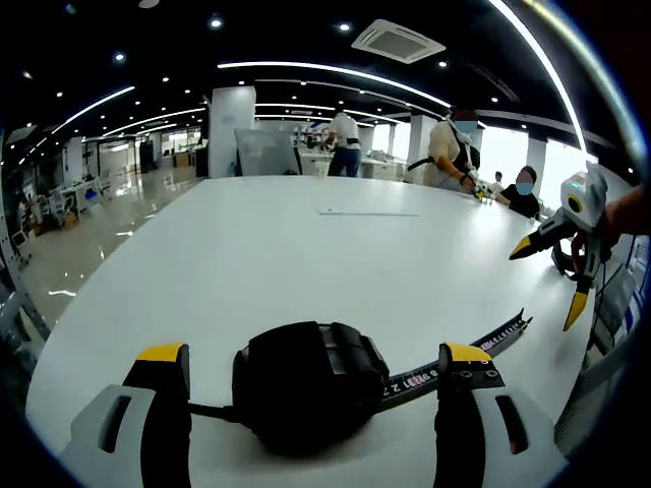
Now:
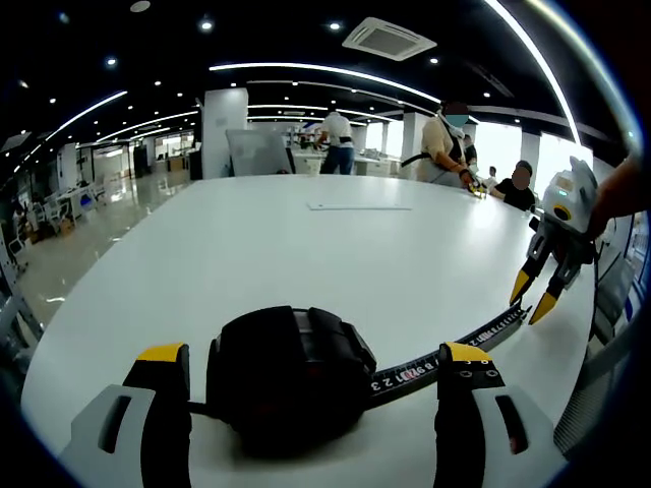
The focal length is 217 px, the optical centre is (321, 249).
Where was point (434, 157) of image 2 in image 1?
[438, 162]
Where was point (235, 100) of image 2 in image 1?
[243, 98]
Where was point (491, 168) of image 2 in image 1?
[497, 173]
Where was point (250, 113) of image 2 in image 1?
[258, 111]
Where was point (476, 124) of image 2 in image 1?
[483, 129]
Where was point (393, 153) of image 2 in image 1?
[399, 155]
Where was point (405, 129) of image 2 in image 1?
[412, 132]
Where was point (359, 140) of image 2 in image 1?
[366, 141]
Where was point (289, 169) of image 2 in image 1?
[297, 169]
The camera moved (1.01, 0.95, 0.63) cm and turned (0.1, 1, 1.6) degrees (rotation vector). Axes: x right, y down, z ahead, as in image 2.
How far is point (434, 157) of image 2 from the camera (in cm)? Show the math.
Same point in image 1: (438, 162)
Lens distortion: too large to triangulate
Depth by eye ≈ 127.3 cm
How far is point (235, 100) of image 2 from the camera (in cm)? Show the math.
Same point in image 1: (243, 98)
Lens distortion: too large to triangulate
Depth by eye ≈ 347.7 cm
